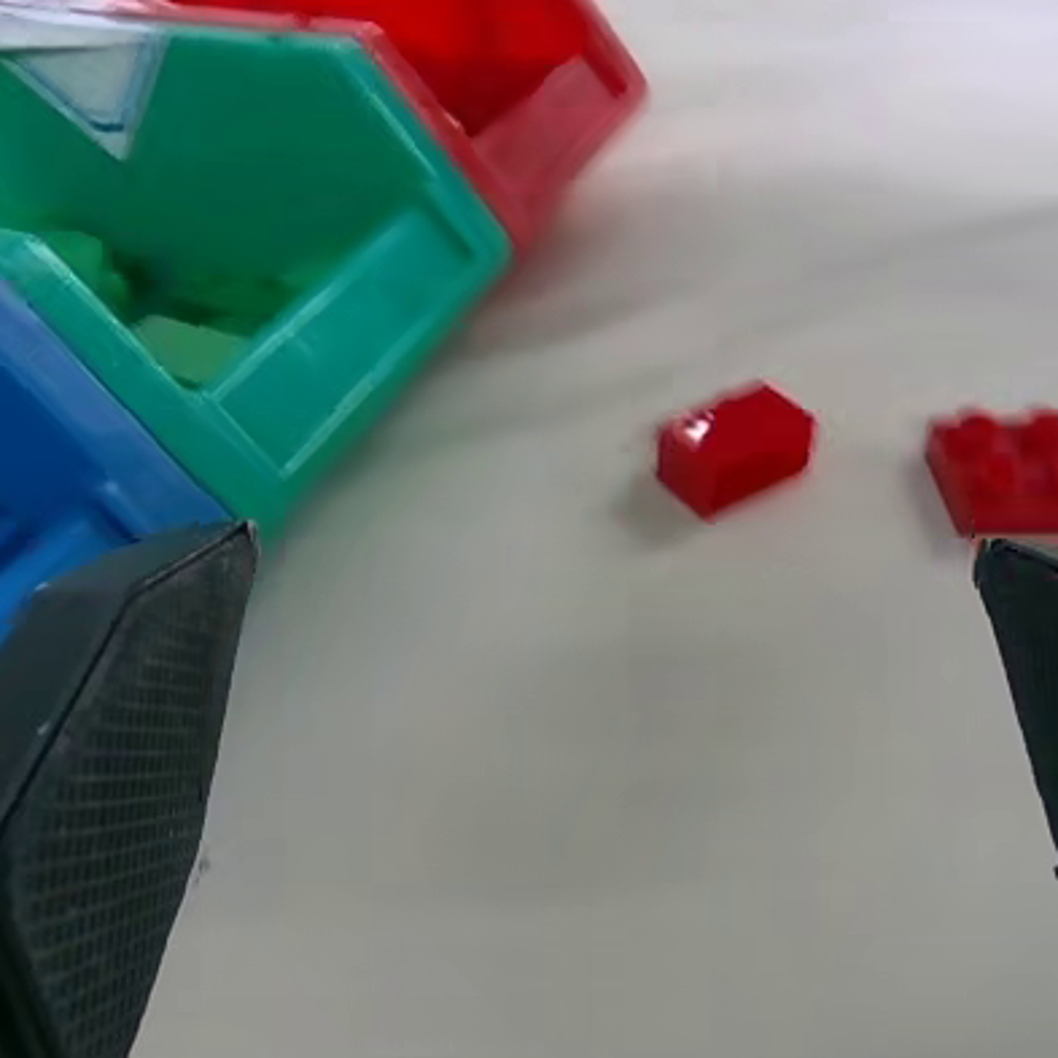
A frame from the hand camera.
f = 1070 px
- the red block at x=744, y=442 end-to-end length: 36 mm
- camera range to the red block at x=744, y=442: 235 mm
